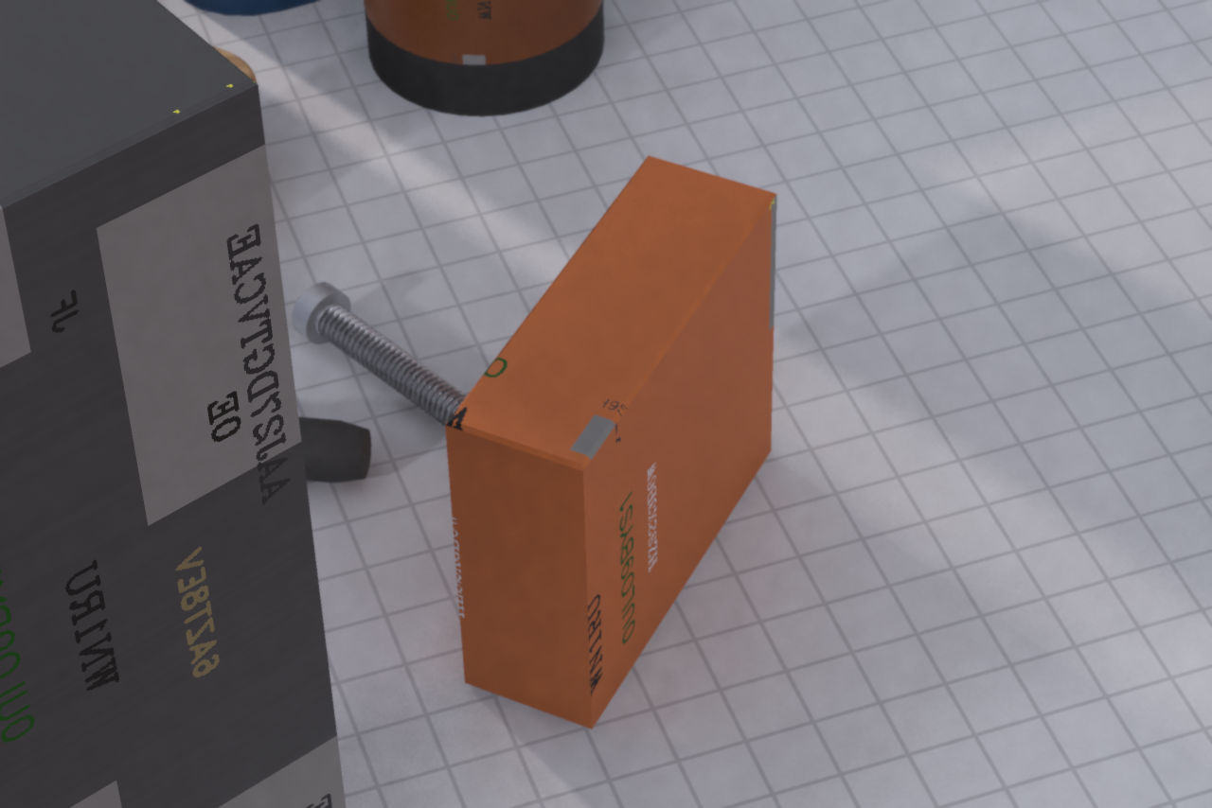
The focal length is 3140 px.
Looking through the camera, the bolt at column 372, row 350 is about 65.2cm away.
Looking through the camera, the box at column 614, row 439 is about 55.0cm away.
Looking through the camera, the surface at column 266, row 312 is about 41.5cm away.
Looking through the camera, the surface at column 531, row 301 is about 67.6cm away.
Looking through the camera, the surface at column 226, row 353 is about 41.4cm away.
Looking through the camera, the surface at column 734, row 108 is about 72.2cm away.
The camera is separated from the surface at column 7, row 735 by 42.7cm.
